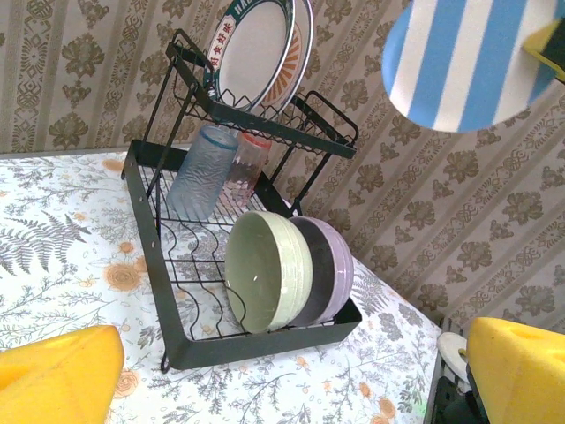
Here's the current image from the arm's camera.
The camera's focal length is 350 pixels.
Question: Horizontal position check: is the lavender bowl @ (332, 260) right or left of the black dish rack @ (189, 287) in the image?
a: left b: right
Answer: b

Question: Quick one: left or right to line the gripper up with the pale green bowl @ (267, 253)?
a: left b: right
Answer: a

